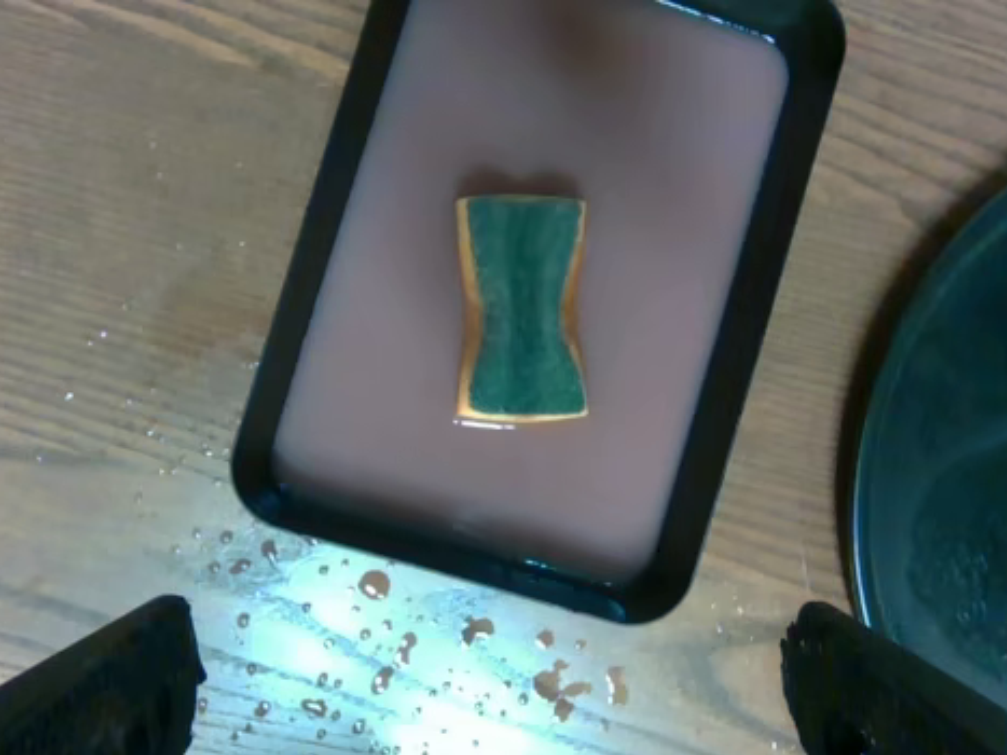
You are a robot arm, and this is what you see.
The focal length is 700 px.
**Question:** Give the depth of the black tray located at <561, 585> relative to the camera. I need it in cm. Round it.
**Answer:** 31 centimeters

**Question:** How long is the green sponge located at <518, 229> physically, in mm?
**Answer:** 91 millimeters

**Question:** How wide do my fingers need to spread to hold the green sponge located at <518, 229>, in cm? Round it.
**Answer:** 4 centimeters

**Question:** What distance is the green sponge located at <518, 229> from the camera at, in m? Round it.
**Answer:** 0.28 meters

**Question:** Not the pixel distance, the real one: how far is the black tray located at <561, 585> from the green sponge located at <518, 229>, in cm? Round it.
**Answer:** 16 centimeters

